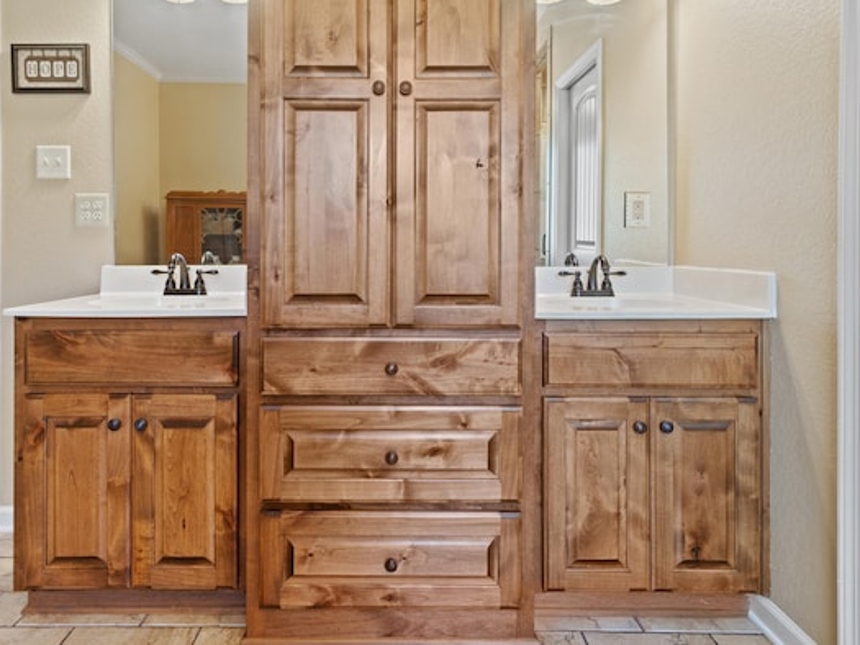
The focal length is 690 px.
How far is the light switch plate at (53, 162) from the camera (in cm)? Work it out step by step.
Endpoints: (35, 162), (71, 162)
True size ≈ 13.0 cm
Size in pixels = 71 - 35 = 36 px
Depth = focal length × true size / size in pixels = 690 × 13.0 / 36 = 249.2 cm
